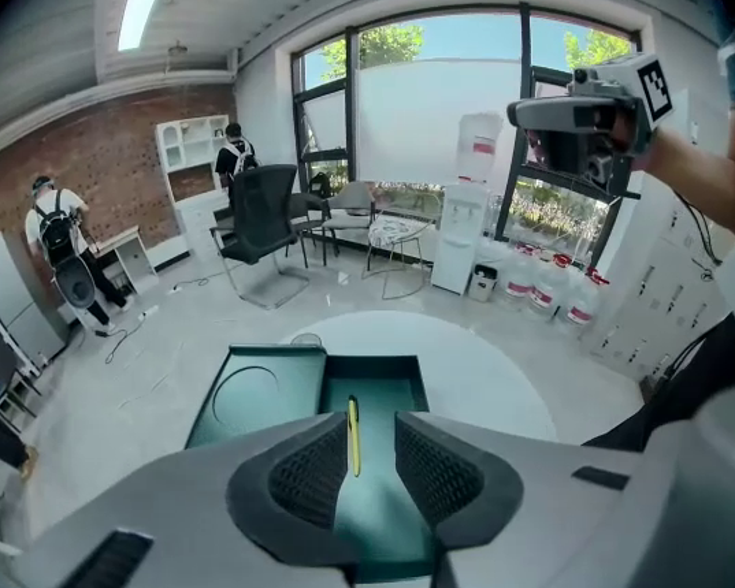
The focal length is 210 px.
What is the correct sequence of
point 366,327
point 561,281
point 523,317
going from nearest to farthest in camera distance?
point 366,327 → point 561,281 → point 523,317

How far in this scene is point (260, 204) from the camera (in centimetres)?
127.1

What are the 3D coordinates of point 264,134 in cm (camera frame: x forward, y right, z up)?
(254.7, -153.3, 241.4)

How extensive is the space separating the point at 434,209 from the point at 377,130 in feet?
3.811

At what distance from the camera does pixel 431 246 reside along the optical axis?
2075mm

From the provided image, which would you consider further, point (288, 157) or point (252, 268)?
point (288, 157)

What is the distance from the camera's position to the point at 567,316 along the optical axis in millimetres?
1314

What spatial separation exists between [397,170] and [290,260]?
1.642 metres

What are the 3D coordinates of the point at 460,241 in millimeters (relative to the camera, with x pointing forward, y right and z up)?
(1551, 737, 430)

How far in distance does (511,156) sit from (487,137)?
59.8 centimetres

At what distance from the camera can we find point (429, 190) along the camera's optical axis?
7.355 ft

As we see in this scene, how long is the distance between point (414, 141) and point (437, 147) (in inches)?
10.57

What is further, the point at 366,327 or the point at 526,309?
the point at 526,309

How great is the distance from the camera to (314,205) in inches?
102.91

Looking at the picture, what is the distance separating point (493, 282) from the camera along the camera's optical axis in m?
1.589

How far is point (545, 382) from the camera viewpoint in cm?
99.3

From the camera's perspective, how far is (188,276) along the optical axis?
7.249 feet
